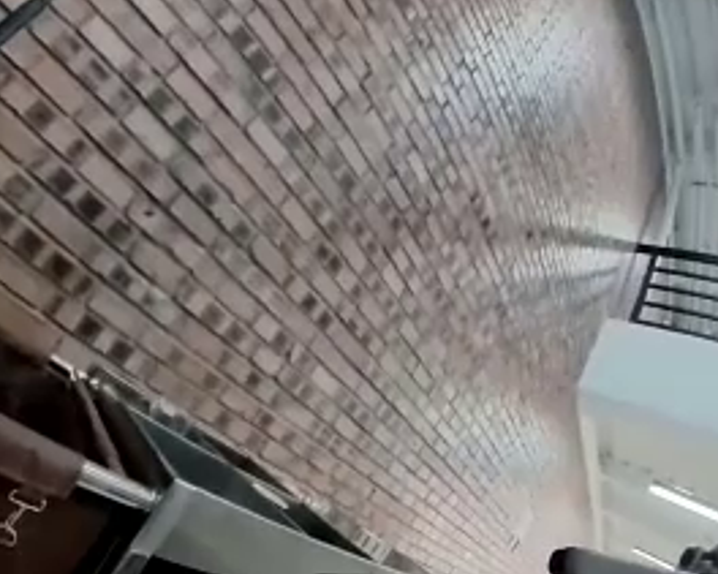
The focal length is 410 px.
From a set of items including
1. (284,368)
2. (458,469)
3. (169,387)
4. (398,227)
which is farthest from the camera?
(458,469)

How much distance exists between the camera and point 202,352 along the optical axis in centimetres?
84.0

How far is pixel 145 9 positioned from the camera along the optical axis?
0.689 metres

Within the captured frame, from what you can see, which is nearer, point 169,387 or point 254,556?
point 254,556

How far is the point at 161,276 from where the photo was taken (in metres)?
0.767

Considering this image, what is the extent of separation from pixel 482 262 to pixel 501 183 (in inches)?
12.73

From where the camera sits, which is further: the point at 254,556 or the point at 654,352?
the point at 654,352

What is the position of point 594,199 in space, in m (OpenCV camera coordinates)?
(1.429, -0.569, 2.389)

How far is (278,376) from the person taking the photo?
0.986m

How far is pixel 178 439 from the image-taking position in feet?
1.729

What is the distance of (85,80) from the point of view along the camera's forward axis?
634 millimetres

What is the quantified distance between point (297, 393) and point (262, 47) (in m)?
0.836

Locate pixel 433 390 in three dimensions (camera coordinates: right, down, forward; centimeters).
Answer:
(28.3, 37.7, 147.5)

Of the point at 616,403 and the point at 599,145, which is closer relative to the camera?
the point at 599,145

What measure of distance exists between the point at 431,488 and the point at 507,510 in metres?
1.135

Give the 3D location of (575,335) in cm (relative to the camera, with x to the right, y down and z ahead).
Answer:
(142.6, 28.0, 254.7)

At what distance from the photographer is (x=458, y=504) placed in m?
1.822

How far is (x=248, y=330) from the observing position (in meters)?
0.914

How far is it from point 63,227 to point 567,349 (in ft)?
8.683

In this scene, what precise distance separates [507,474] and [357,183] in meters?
1.948

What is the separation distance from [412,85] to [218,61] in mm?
598

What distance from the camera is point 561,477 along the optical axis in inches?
121.00

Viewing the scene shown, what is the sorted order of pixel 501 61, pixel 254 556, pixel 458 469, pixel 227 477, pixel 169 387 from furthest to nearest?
pixel 458 469 > pixel 501 61 > pixel 169 387 > pixel 227 477 > pixel 254 556
